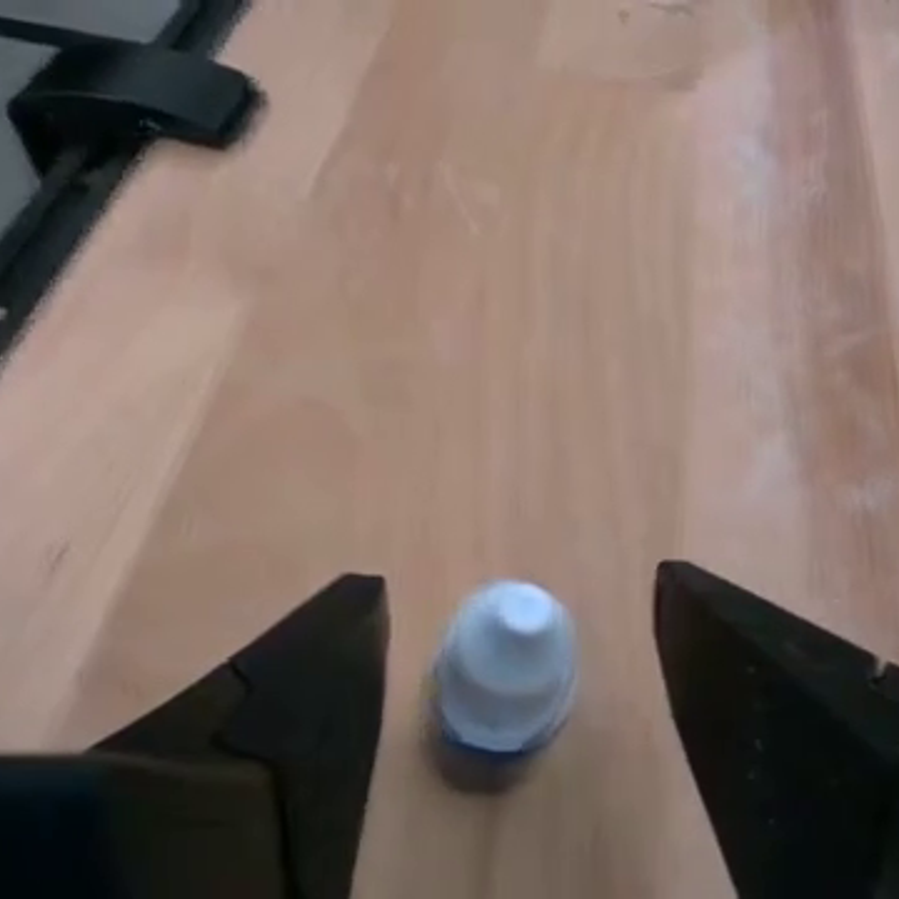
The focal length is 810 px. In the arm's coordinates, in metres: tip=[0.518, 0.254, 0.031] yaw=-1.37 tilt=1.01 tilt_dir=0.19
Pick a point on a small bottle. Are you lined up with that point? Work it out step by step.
Small bottle: at (505, 673)
Going straight down, the gripper lands at: (508, 673)
Error right in the picture ≈ -0.004 m
Error up in the picture ≈ -0.016 m
Picture right, in the arm's axes = (cos(yaw), sin(yaw)) = (cos(-1.37), sin(-1.37)) = (0.199, -0.980)
Picture up, in the arm's axes = (-sin(yaw), cos(yaw)) = (0.980, 0.199)
Move = error right * picture right + error up * picture up = -0.004 * (0.199, -0.980) + (-0.016) * (0.980, 0.199) = (-0.016, 0.001) m
Goal = tip + move = (0.518, 0.254) + (-0.016, 0.001) = (0.502, 0.255) m
Distance to move = sqrt((-0.016)^2 + 0.001^2) = 0.016 m
Lined up (within 0.02 m)? 0.016 < 0.02, so yes
